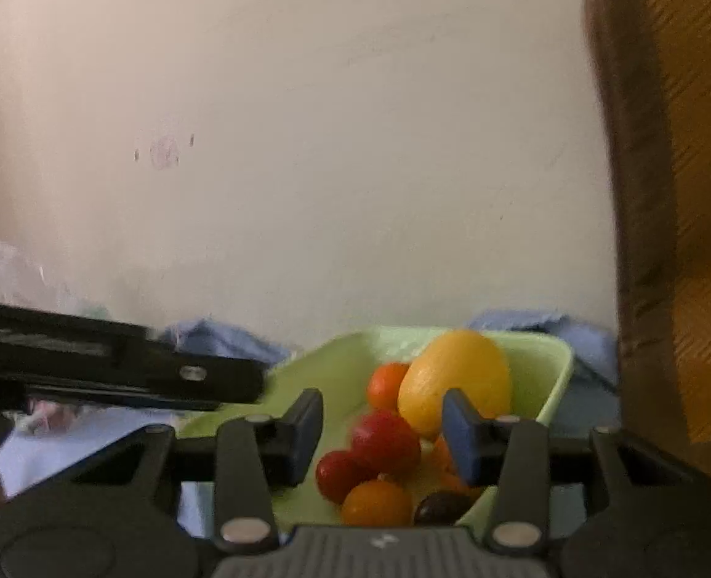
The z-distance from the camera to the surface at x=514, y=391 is 24.8 centimeters.
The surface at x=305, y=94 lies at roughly 31.2 centimeters from the camera.
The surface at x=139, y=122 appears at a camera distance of 38.9 centimeters.
